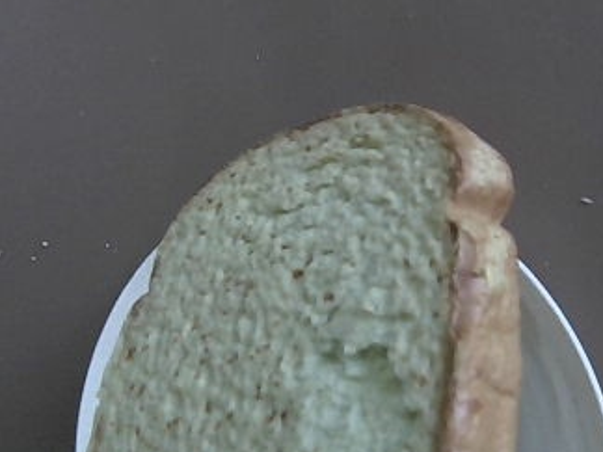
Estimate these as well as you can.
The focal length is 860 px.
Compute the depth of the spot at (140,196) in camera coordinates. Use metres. Roughly 0.367 m.
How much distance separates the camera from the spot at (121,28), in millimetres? Roughly 379 mm.
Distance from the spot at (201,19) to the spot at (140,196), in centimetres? Roughly 7.9 cm.
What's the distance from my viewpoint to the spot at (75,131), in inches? Roughly 15.2 in.
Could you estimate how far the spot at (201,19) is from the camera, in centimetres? Roughly 35.9 cm.
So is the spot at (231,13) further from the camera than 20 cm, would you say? Yes.
